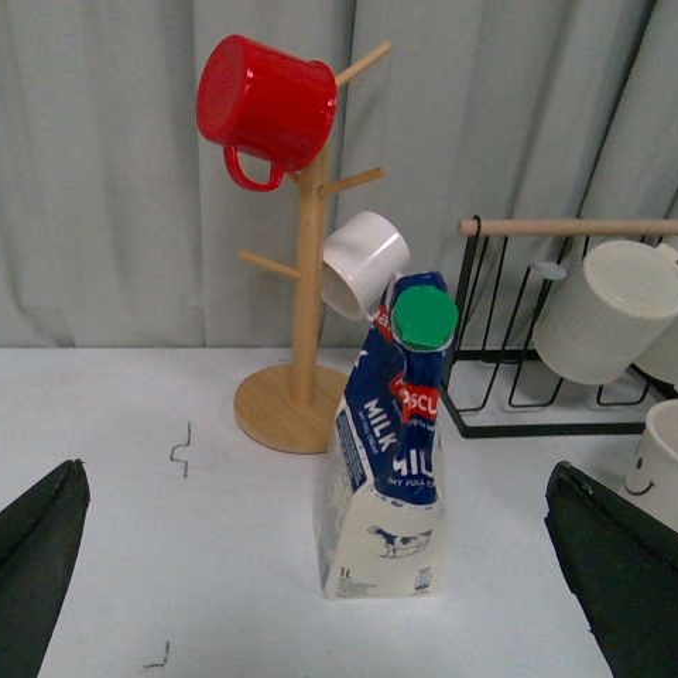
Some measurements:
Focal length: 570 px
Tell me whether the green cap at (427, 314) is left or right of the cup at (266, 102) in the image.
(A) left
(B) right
(B)
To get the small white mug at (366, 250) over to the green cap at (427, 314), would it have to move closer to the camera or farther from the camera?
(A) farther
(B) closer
(B)
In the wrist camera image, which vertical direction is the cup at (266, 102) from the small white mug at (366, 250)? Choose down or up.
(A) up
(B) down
(A)
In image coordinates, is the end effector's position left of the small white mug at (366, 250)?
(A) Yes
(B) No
(A)
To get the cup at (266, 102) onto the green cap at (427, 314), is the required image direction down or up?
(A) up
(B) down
(B)
